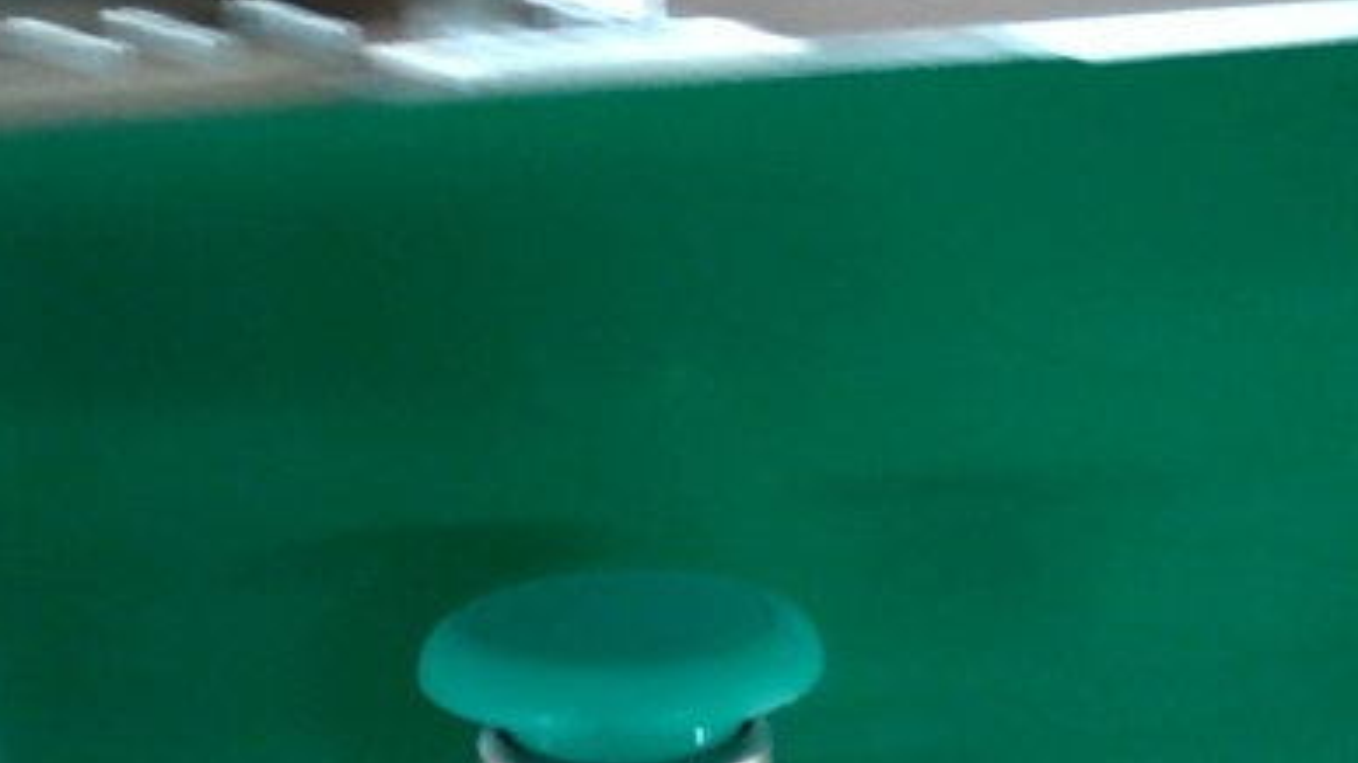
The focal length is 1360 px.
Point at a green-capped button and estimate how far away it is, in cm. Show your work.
Position in the image: (617, 663)
Endpoints: (421, 668), (820, 668)
Span in pixels = 820 - 421 = 399 px
True span ≈ 4.2 cm
Depth = focal length × true span / span in pixels = 1360 × 4.2 / 399 = 14.3 cm
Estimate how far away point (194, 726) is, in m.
0.202
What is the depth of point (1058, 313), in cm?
18.7
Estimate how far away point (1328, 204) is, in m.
0.184
